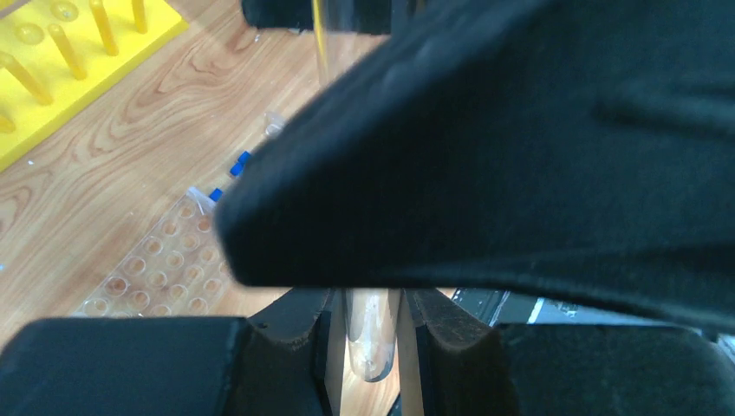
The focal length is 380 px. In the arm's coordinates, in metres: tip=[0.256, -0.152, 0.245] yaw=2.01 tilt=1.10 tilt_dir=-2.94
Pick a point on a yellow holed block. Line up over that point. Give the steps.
Yellow holed block: at (68, 56)
Spot straight below the gripper: (273, 268)
Offset right in the image ≈ -0.172 m
Offset up in the image ≈ 0.156 m
Image right, in the arm's axes = (cos(yaw), sin(yaw)) = (cos(2.01), sin(2.01)) = (-0.425, 0.905)
Image up, in the arm's axes = (-sin(yaw), cos(yaw)) = (-0.905, -0.425)
Move = offset right × image right + offset up × image up = -0.172 × (-0.425, 0.905) + 0.156 × (-0.905, -0.425) = (-0.068, -0.222) m
Target = tip + move = (0.256, -0.152) + (-0.068, -0.222) = (0.188, -0.374) m
Length of the move = √((-0.068)² + (-0.222)²) = 0.232 m
Lined up before moving (within 0.02 m)? 0.232 ≥ 0.02, so no
